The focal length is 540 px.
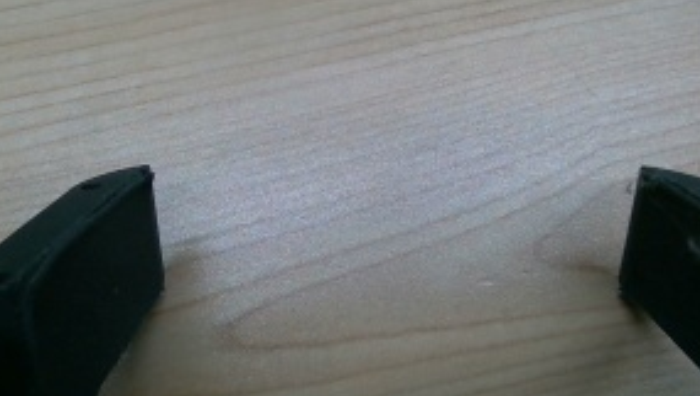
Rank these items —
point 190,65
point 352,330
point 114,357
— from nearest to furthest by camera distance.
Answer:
1. point 114,357
2. point 352,330
3. point 190,65

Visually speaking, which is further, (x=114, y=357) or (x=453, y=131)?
(x=453, y=131)

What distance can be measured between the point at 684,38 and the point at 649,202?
0.218 ft

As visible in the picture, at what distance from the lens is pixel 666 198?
0.080m

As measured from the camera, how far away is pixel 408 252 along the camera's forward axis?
0.340ft

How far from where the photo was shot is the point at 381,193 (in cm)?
10.8

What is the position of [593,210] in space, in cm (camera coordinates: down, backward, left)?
(0.2, -10.8, -4.9)

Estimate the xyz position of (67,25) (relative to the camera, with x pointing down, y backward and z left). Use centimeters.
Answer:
(-4.1, -12.3, 6.8)

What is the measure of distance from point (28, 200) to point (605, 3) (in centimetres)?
13.9

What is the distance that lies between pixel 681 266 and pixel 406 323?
1.76 inches

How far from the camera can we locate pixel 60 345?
63 millimetres

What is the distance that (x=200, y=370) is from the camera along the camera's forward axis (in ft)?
0.310

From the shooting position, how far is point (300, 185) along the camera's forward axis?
4.27 inches

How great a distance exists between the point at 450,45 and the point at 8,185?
100mm

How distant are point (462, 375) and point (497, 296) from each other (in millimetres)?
16

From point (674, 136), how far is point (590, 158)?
0.020 m

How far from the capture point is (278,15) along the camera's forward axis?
126 mm

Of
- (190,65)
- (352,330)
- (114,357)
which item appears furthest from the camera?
(190,65)

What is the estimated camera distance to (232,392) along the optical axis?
0.093 meters

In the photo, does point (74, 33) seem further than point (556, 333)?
Yes

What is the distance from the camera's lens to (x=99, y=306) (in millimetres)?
70

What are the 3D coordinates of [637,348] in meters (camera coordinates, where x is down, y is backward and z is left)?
(0.027, -0.098, -0.051)

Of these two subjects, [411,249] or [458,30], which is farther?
[458,30]
